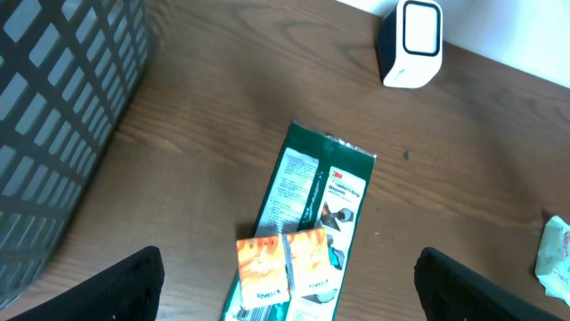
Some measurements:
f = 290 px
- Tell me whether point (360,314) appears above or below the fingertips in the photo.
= Below
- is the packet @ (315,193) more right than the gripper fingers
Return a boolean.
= True
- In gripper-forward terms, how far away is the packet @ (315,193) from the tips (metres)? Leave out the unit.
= 0.28
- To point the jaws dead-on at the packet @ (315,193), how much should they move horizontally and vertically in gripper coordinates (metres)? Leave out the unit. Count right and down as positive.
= [0.04, 0.15]
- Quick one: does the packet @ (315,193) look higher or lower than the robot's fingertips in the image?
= Higher
